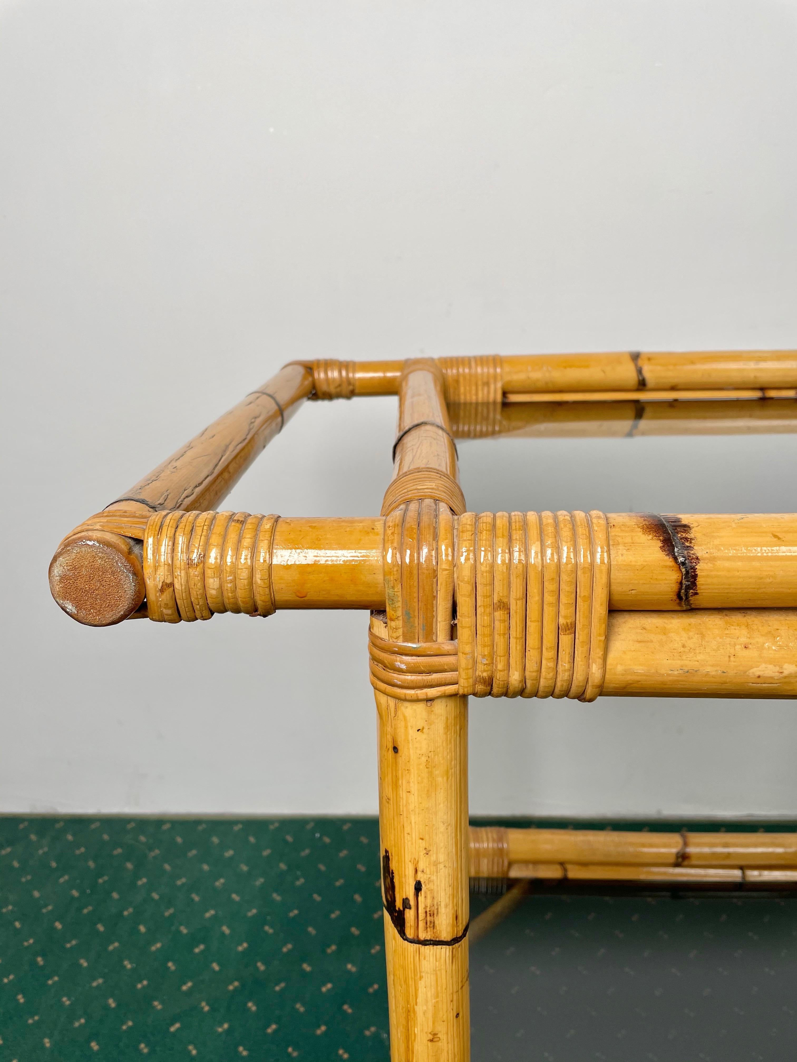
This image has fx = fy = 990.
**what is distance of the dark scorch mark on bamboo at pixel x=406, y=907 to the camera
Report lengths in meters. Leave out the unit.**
0.349

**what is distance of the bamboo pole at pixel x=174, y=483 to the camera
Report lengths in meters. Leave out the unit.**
0.395

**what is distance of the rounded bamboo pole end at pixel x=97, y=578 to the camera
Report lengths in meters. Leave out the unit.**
0.333

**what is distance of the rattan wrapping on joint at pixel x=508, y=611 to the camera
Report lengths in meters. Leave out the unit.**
0.329

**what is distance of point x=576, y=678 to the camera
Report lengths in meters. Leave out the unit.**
0.339

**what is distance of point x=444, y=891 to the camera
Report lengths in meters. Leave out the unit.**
0.349

